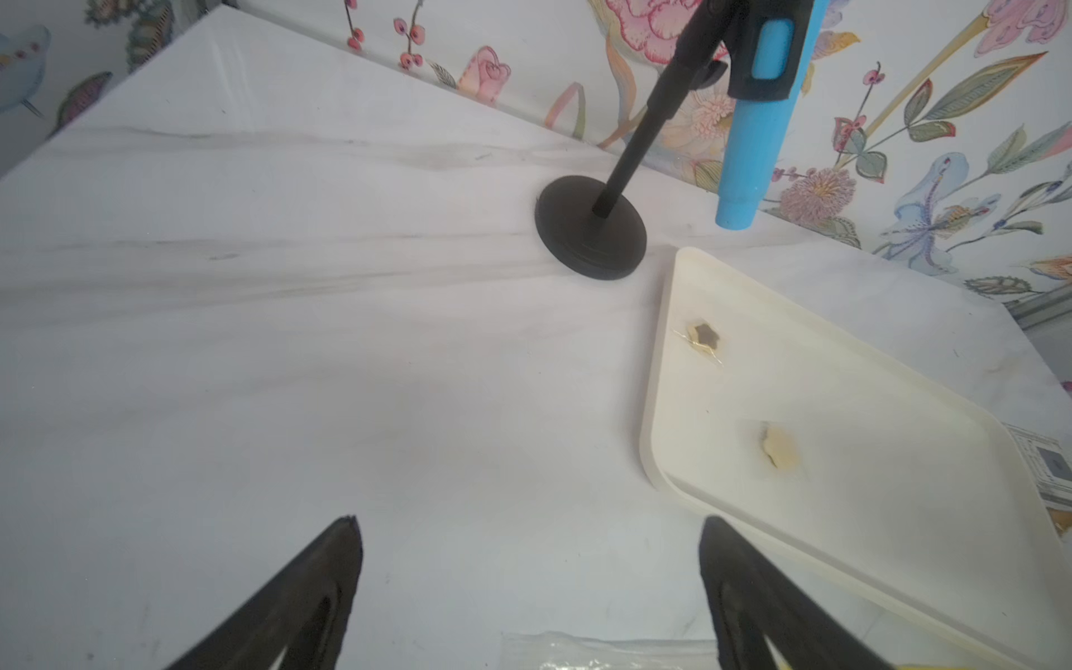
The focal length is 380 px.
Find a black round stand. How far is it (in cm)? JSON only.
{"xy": [597, 247], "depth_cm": 32.6}
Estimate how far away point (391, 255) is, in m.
0.28
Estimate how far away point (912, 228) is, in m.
0.52
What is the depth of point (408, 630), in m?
0.18
